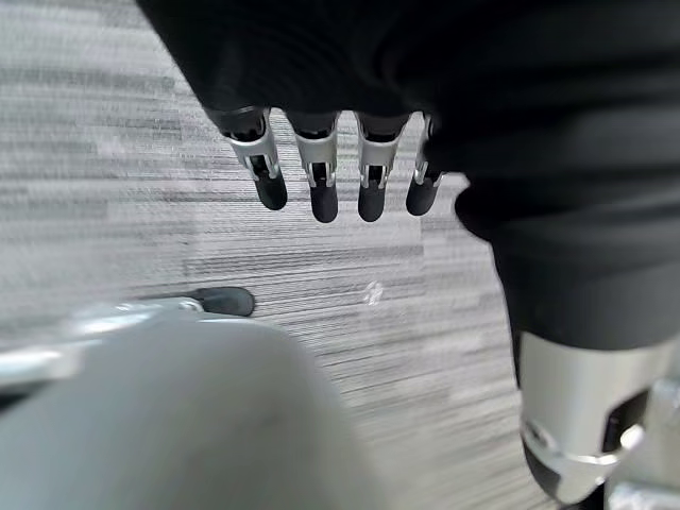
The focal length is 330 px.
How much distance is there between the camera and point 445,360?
26.84 inches

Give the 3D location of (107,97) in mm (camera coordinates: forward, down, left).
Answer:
(459, -244, 331)

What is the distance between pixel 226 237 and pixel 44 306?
0.250m

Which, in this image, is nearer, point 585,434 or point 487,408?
point 585,434

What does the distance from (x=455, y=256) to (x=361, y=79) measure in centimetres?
64.0

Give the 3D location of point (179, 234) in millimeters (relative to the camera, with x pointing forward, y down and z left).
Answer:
(489, -59, 247)

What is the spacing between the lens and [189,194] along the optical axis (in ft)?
1.617

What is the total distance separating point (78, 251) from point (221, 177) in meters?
0.216

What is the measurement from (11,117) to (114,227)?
0.182 m

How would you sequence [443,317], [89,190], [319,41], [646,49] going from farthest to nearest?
[443,317] → [89,190] → [319,41] → [646,49]

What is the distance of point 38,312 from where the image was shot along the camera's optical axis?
44.2 centimetres

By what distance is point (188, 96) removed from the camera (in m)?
0.494

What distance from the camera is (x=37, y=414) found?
15.9 cm

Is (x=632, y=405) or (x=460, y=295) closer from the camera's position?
(x=632, y=405)

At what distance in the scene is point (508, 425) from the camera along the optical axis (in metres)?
0.762

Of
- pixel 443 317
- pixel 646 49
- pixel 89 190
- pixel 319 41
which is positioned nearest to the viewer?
pixel 646 49

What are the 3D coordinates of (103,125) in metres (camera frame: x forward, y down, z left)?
(0.459, -0.204, 0.335)

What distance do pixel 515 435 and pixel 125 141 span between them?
94.6cm

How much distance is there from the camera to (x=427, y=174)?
15.6cm

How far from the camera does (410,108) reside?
0.233 feet

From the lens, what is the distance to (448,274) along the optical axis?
66.9 cm

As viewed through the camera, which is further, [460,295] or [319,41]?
[460,295]

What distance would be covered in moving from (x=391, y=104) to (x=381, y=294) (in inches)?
21.62
